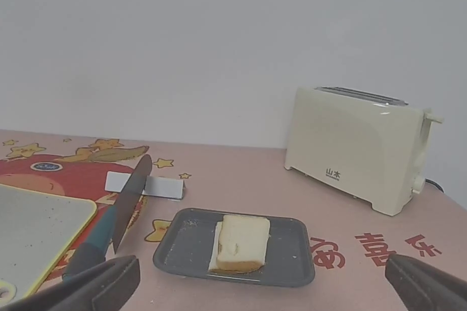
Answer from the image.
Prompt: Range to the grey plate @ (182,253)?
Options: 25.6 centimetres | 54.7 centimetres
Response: 25.6 centimetres

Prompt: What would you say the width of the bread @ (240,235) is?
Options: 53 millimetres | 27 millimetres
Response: 53 millimetres

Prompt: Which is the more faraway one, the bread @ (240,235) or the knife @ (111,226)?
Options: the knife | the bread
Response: the bread

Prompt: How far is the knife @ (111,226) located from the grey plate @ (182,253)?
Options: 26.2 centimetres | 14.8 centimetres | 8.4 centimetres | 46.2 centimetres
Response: 8.4 centimetres

